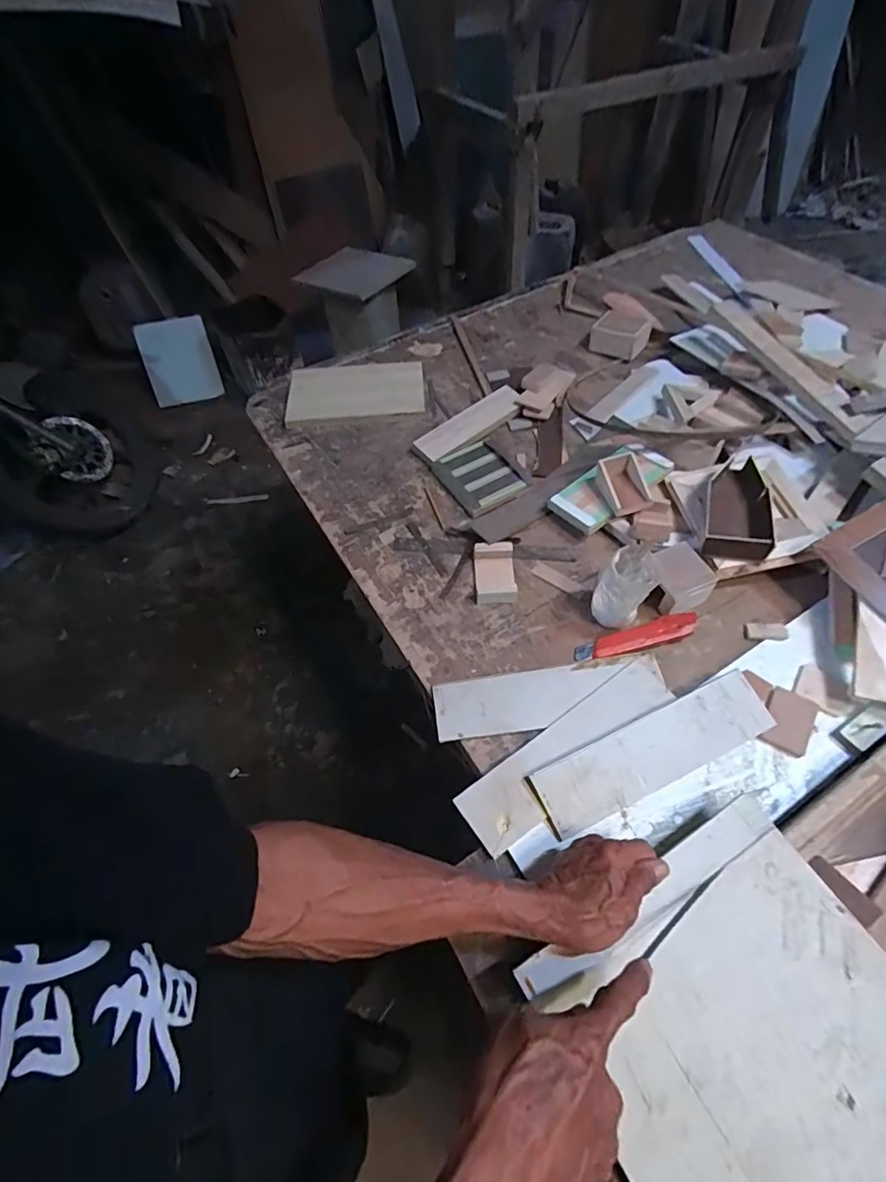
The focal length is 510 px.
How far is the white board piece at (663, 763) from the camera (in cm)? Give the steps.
Edges: (544, 811), (756, 694)
Physical size parallel to the image plane ≈ 25.1 cm
Size in the image = √((756 - 544)² + (811 - 694)²) = 242 px
Depth = focal length · physical size / size in the image = 510 · 25.1 / 242 = 52.9 cm
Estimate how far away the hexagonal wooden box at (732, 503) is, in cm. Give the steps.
Edges: (748, 457), (748, 561)
Physical size parallel to the image plane ≈ 13.3 cm
Size in the image = 561 - 457 = 104 px
Depth = focal length · physical size / size in the image = 510 · 13.3 / 104 = 65.2 cm
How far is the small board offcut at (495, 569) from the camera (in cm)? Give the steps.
Edges: (495, 542), (495, 604)
Physical size parallel to the image plane ≈ 8.2 cm
Size in the image = 604 - 542 = 62 px
Depth = focal length · physical size / size in the image = 510 · 8.2 / 62 = 67.5 cm
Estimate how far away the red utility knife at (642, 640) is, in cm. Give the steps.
Edges: (574, 656), (697, 620)
Physical size parallel to the image plane ≈ 15.4 cm
Size in the image = √((697 - 574)² + (656 - 620)²) = 128 px
Depth = focal length · physical size / size in the image = 510 · 15.4 / 128 = 61.4 cm
